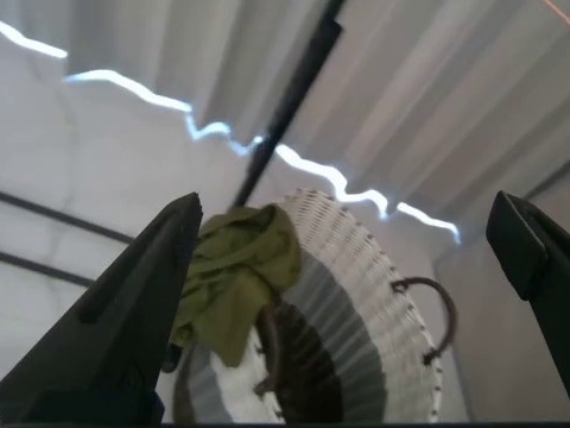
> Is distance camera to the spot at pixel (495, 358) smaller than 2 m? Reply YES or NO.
YES
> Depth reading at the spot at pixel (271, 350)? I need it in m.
0.459
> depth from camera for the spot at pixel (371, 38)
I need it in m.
1.091
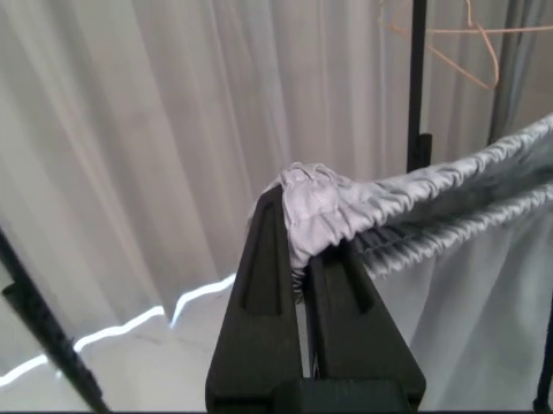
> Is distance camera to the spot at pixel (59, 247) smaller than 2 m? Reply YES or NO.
YES
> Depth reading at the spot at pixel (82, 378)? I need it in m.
0.587
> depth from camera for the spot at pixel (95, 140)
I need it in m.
1.030
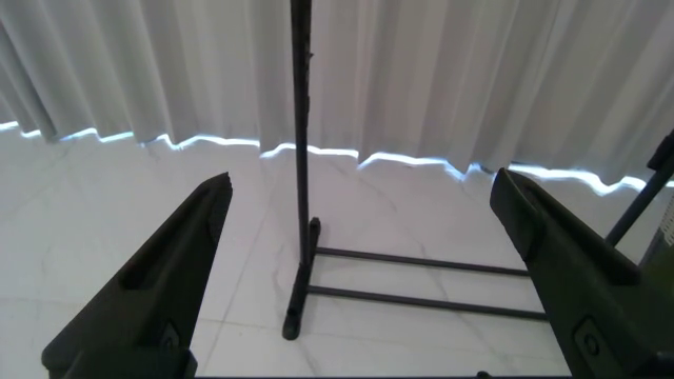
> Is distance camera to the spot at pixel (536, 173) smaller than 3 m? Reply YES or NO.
YES
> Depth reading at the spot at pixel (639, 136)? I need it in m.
1.267
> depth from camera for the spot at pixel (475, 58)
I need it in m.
1.172
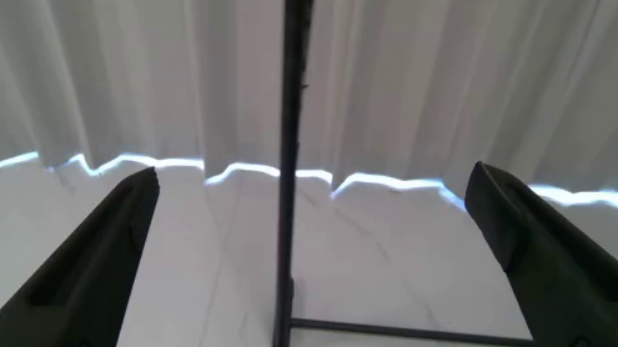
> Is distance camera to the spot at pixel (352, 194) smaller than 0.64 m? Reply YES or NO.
NO
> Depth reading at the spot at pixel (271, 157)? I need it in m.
1.283
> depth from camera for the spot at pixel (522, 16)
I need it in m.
1.038
